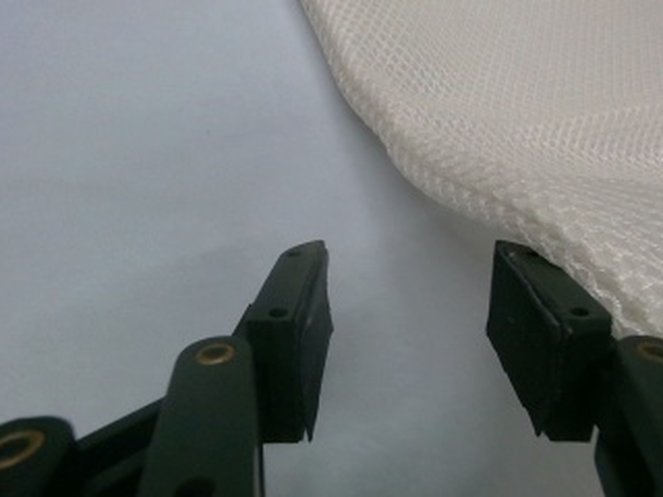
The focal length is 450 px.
The spot at pixel column 355, row 121 is how far from the camera? Tell me briefly.
Close to 0.167 m.
Report the depth value at the spot at pixel column 628, row 168. Answer in a sentence.
I'd estimate 0.163 m.
which of the spot at pixel column 340, row 427 and the spot at pixel column 568, row 50 does the camera see from farther away
Answer in a sentence.
That's the spot at pixel column 568, row 50.
Need depth of the spot at pixel column 315, row 181 from the camera. Answer in a sentence.
The spot at pixel column 315, row 181 sits about 0.156 m away.
